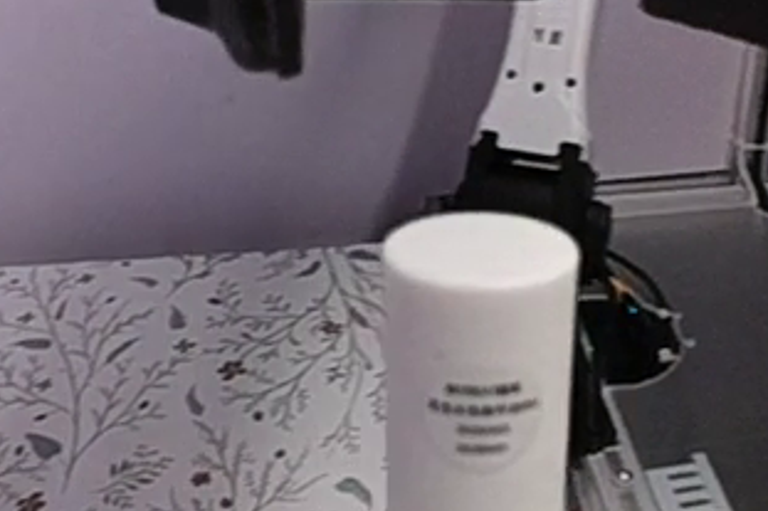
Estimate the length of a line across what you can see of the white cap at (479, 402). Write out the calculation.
Real size ≈ 1.4 cm
Opposite edges: (388, 402), (569, 402)
Apparent size = 569 - 388 = 181 px
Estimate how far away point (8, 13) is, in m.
0.594
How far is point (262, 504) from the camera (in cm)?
43.1
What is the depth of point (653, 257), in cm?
64.7
